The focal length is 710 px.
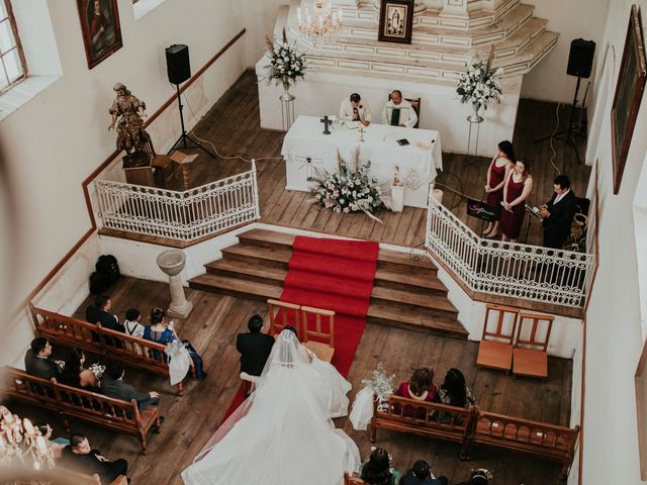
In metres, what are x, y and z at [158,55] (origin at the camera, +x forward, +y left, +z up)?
(11.69, 2.71, 3.08)

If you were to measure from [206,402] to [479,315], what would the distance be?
145 inches

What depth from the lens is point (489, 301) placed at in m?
9.29

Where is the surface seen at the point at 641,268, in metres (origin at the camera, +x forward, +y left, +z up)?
(5.43, -2.42, -0.20)

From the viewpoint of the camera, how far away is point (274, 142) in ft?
42.2

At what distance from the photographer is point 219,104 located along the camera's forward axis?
1405 centimetres

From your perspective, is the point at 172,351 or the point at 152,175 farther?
the point at 152,175

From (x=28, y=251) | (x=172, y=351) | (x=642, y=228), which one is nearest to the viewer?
(x=28, y=251)

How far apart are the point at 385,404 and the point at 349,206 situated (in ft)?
12.0

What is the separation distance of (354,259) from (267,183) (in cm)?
231

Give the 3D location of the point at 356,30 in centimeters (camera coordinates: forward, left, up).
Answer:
(1235, -57, 367)

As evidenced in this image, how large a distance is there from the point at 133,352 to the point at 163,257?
1454mm

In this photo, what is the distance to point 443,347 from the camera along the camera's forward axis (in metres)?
9.55

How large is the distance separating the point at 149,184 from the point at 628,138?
6.83 meters

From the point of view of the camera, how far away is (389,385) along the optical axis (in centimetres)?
804

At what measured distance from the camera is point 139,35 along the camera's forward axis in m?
11.0

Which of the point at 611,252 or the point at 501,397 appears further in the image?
the point at 501,397

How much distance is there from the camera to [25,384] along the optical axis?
855 centimetres

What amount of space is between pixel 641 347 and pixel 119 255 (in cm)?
784

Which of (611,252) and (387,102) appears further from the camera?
(387,102)

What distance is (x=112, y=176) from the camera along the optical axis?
1079cm

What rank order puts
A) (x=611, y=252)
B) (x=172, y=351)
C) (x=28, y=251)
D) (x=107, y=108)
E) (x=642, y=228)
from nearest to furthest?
(x=28, y=251)
(x=642, y=228)
(x=611, y=252)
(x=172, y=351)
(x=107, y=108)

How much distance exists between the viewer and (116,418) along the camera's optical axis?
26.6ft
